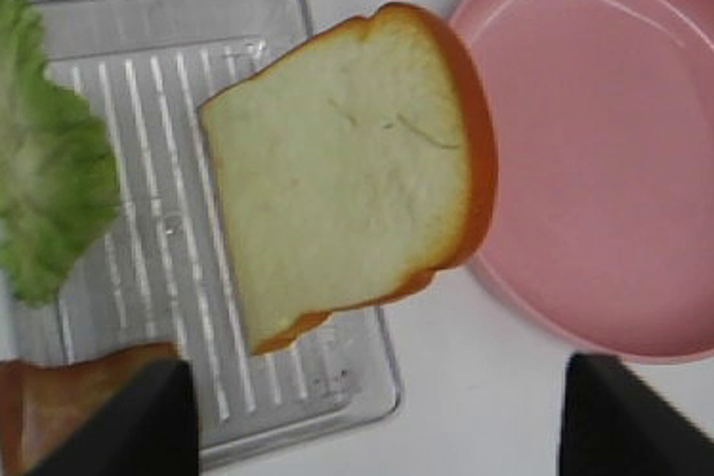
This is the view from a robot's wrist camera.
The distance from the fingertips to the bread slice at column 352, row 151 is 225 mm.
